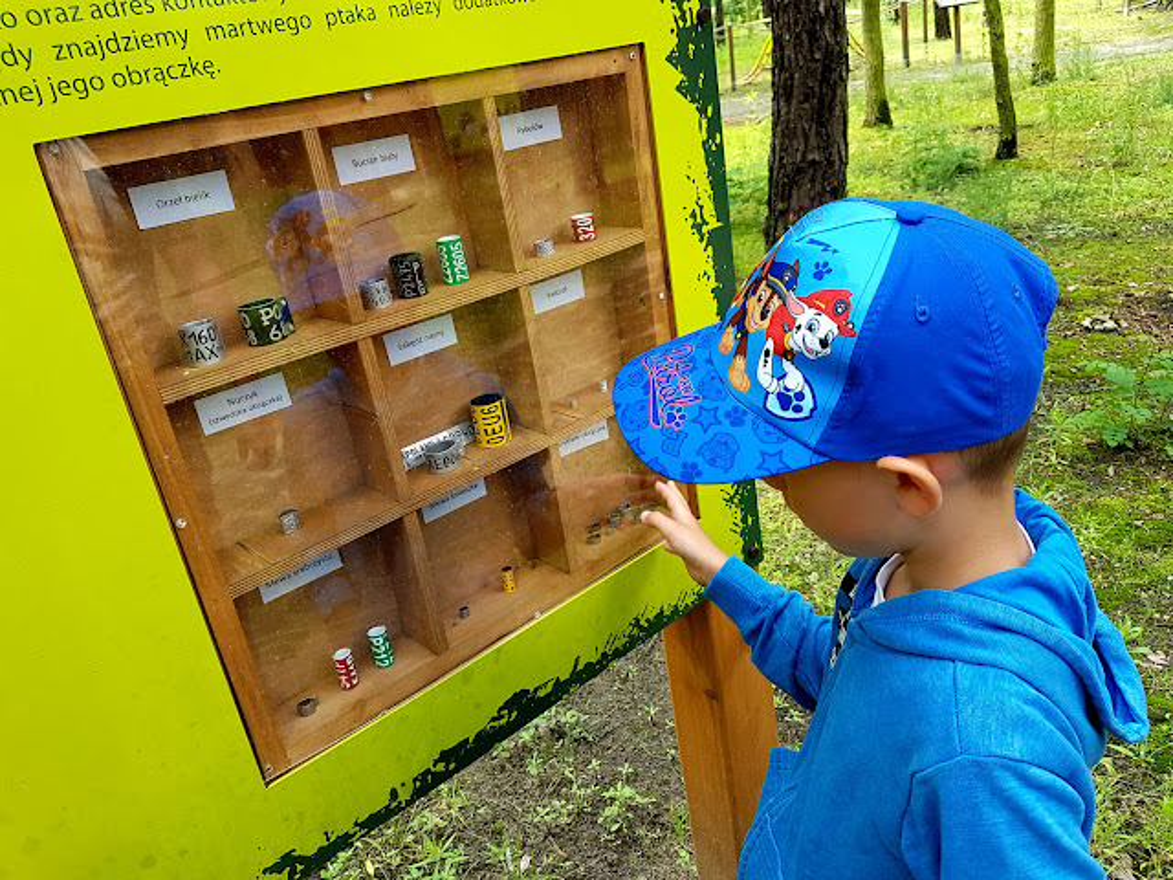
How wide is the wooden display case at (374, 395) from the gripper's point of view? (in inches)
18.3 in, roughly.

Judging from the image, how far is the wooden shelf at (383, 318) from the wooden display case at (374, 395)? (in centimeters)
Around 5.2 cm, point to point.

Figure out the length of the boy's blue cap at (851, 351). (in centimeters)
Looks like 22.9 cm.

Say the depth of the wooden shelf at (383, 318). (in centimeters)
About 77.7 cm.

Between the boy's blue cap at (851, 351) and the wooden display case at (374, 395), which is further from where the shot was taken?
The wooden display case lies farther out.

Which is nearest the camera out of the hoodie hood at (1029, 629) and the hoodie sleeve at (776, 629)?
Going with the hoodie hood.

